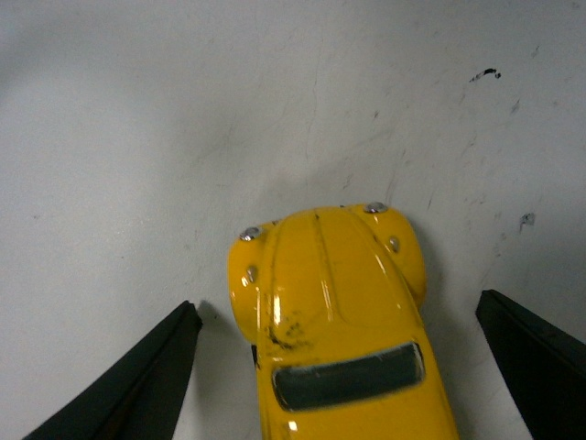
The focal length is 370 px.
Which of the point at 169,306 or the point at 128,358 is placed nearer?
the point at 128,358

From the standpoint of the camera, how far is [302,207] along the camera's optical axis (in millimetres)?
110

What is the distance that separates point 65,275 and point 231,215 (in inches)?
2.09

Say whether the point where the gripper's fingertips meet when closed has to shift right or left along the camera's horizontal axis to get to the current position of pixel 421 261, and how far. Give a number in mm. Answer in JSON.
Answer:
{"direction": "right", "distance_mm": 23}

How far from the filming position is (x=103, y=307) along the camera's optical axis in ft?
0.350

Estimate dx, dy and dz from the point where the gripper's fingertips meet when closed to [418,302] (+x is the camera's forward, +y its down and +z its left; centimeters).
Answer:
(-1.2, -0.4, -2.3)

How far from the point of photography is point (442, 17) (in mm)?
122

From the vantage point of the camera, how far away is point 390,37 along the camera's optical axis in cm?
12.1

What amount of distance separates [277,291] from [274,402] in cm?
2.2

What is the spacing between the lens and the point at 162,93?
0.118m

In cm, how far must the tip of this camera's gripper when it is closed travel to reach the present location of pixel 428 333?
3.1

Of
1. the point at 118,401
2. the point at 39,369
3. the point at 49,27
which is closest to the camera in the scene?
the point at 118,401

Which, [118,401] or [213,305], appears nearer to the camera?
[118,401]

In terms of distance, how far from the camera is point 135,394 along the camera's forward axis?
0.238ft

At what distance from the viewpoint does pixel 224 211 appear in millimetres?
111

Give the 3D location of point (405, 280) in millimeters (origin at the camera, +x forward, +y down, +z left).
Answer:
(84, 13, -26)

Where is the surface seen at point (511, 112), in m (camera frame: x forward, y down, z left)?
(0.115, -0.036, -0.070)

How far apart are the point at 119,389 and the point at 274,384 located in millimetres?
30

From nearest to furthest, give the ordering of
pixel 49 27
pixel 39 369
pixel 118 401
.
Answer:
pixel 118 401 < pixel 39 369 < pixel 49 27

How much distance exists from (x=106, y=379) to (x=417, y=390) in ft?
0.204

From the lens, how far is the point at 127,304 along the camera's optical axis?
10.6cm

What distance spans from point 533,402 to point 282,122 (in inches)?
3.83

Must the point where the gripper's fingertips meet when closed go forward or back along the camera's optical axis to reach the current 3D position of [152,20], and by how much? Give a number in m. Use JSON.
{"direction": "forward", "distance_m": 0.022}

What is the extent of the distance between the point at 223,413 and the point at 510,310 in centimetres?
7.8

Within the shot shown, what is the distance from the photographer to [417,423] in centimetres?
6.9

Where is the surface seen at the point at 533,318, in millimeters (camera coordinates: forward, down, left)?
(81, 21, -54)

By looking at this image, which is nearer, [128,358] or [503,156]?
[128,358]
